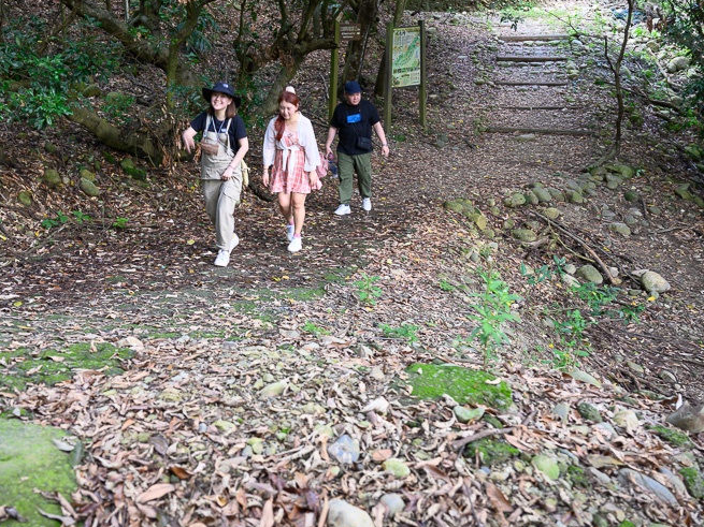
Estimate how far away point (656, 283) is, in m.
8.289
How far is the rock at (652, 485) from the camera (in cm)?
375.4
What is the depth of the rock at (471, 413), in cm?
398.2
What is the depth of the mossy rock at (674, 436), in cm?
452.0
